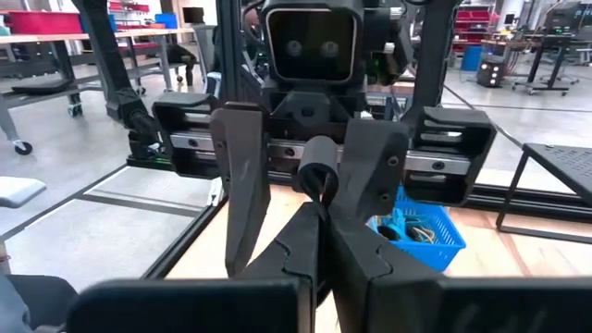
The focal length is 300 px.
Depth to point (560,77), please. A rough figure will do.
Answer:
494 cm
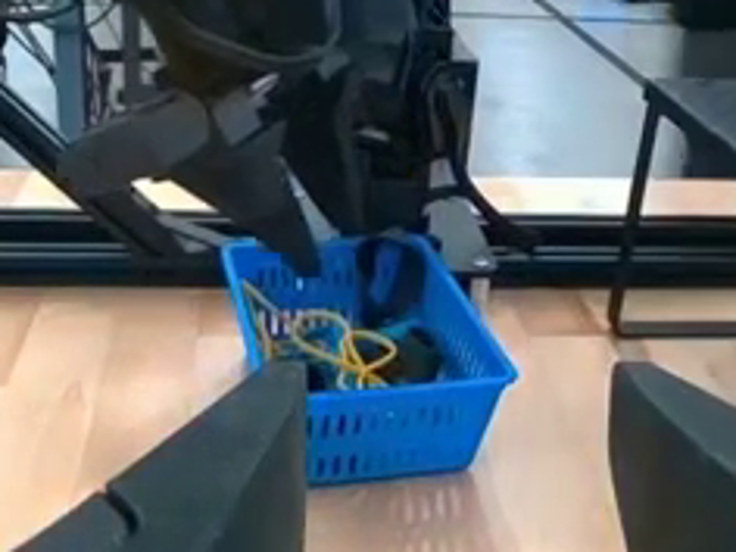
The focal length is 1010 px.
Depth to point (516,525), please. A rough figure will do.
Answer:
44 cm
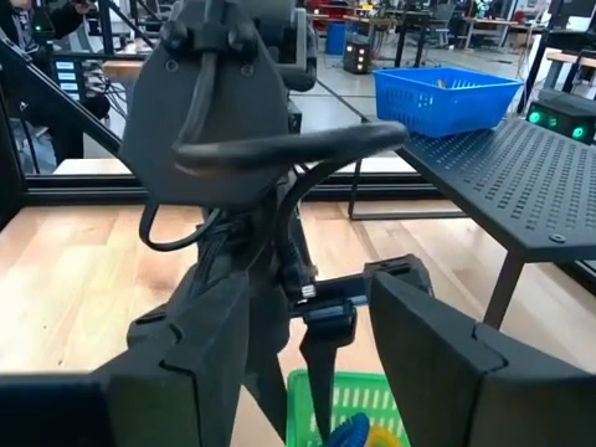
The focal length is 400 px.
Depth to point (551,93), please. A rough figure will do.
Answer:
338 cm
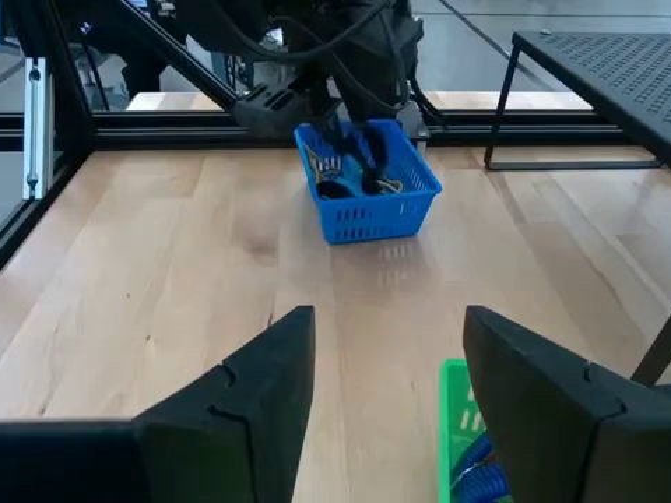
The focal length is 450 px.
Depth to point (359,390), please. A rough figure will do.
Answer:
31 cm
